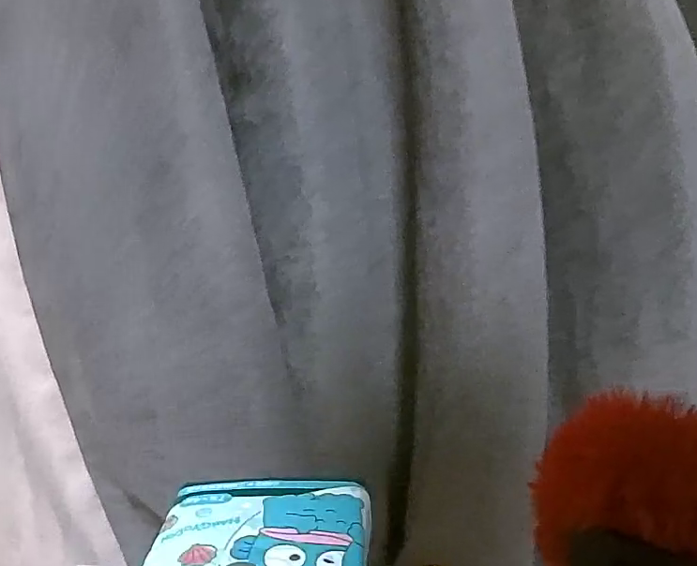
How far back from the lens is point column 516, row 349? ~36.8 cm
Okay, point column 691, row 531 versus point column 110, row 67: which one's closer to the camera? point column 691, row 531
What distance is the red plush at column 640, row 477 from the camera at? ~14.9 cm
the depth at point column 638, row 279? ~39.3 cm
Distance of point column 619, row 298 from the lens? ~40.4 cm
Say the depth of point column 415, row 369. ~38.5 cm
